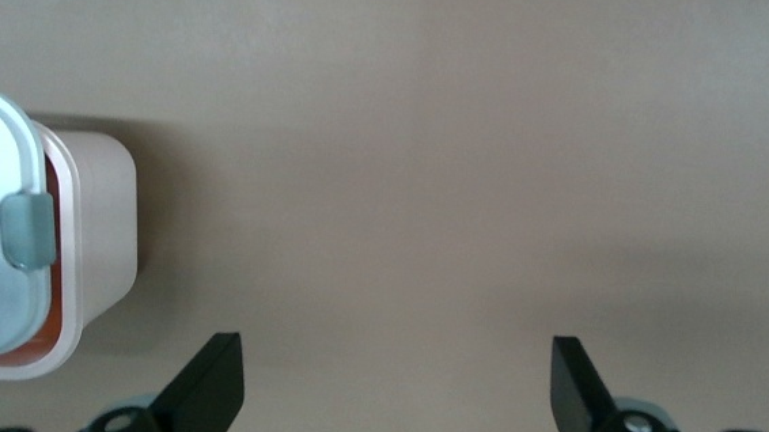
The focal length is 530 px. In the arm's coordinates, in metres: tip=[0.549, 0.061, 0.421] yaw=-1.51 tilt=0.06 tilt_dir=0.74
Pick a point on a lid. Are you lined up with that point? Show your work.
Lid: at (29, 252)
Where the gripper would land: (439, 186)
Error right in the picture: about -0.313 m
Error up in the picture: about -0.026 m
Picture right, in the arm's axes = (cos(yaw), sin(yaw)) = (cos(-1.51), sin(-1.51)) = (0.061, -0.998)
Picture up, in the arm's axes = (-sin(yaw), cos(yaw)) = (0.998, 0.061)
Move = error right * picture right + error up * picture up = -0.313 * (0.061, -0.998) + (-0.026) * (0.998, 0.061) = (-0.045, 0.311) m
New position = tip + move = (0.549, 0.061) + (-0.045, 0.311) = (0.504, 0.372) m
Length of the move = sqrt((-0.045)^2 + 0.311^2) = 0.314 m
Lined up (within 0.02 m)? 0.314 >= 0.02, so no
